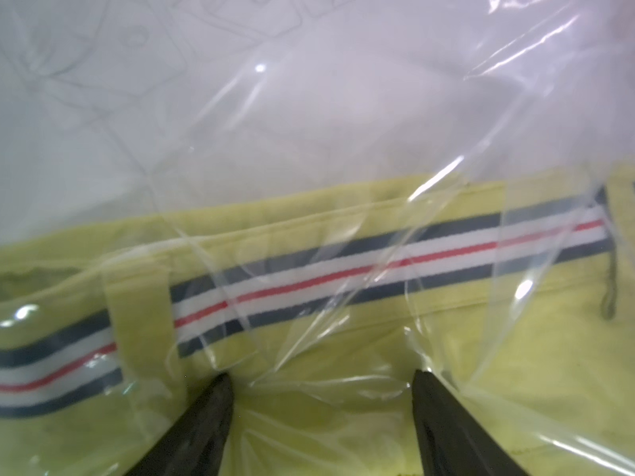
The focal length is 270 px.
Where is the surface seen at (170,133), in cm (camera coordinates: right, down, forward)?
(-5.4, -3.6, 10.0)

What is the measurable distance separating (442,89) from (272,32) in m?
0.071

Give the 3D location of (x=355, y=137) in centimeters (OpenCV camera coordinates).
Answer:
(1.5, -3.8, 10.5)

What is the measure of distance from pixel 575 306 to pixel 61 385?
0.193m

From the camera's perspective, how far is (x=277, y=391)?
10.3 centimetres

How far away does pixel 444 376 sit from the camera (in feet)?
0.346

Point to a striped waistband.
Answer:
[458,252]

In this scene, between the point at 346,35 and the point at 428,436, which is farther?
the point at 346,35

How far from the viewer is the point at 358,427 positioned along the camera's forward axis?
0.105 m

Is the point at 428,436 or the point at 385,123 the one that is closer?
the point at 428,436

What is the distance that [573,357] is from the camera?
0.344 ft

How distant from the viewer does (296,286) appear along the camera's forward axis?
0.343 ft

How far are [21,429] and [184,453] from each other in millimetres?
71

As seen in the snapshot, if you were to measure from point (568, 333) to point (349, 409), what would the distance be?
0.306 feet

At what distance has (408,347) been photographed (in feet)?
0.345

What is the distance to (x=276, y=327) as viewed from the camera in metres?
0.103

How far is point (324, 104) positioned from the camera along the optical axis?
0.102 meters
